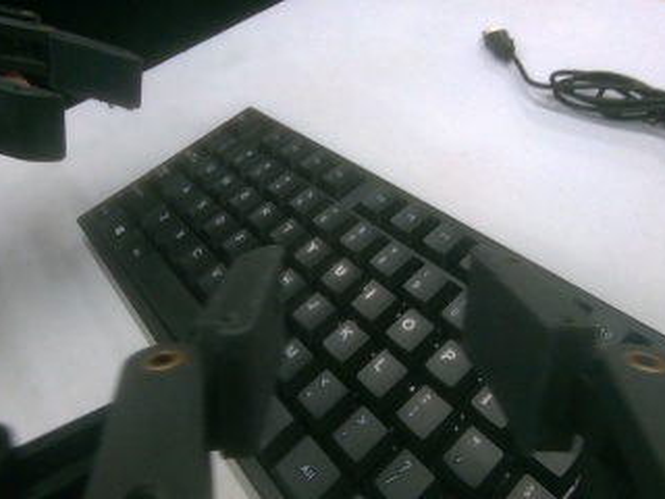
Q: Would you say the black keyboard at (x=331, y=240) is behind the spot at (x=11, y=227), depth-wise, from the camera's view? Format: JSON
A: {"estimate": false}
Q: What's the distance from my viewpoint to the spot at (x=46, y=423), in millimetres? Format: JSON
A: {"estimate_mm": 191}
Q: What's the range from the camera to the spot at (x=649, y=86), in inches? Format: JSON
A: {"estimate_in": 10.4}
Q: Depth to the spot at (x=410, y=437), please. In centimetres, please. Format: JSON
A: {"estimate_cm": 14.0}
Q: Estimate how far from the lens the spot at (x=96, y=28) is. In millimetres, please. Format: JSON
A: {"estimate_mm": 427}
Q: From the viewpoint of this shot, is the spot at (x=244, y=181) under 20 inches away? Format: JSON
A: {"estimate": true}
